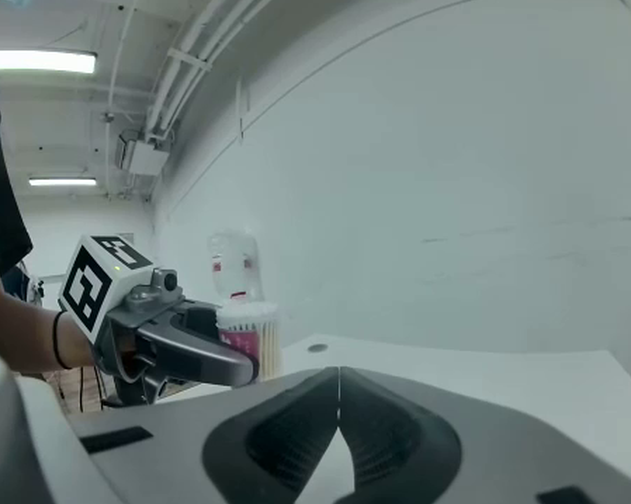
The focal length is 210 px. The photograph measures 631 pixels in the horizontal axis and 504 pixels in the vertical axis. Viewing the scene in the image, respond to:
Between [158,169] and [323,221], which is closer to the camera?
[323,221]

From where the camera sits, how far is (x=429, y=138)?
685 mm

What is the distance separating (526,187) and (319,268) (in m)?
0.936

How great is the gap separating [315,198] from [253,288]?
78.1 cm

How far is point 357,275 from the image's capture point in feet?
3.053

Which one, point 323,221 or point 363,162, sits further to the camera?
point 323,221

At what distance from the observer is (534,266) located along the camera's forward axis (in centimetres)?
47.1

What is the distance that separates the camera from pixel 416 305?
75.5 centimetres

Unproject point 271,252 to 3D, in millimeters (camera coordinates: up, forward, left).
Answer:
(1, 1331, 274)

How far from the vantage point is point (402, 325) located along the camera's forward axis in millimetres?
796

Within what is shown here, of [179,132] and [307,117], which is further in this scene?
[179,132]

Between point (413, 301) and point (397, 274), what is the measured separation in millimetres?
127

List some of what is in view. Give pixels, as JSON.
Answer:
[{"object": "container", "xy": [249, 332]}]

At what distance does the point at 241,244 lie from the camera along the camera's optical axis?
4.645 feet

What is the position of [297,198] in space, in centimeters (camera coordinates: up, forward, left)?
(29.3, 115.7, 10.3)

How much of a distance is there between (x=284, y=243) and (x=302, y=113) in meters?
0.762

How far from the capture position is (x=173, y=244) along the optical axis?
9.337ft

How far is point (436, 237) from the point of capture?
2.284 feet
